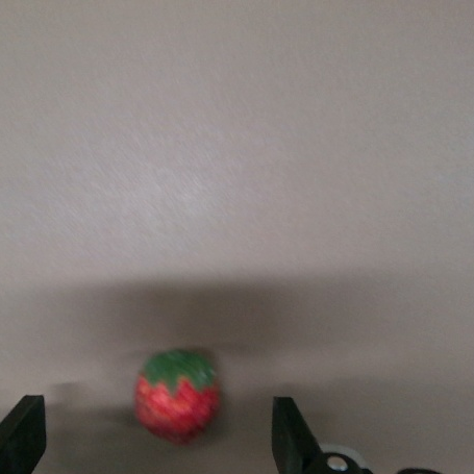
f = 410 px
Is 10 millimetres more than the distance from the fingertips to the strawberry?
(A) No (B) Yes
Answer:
A
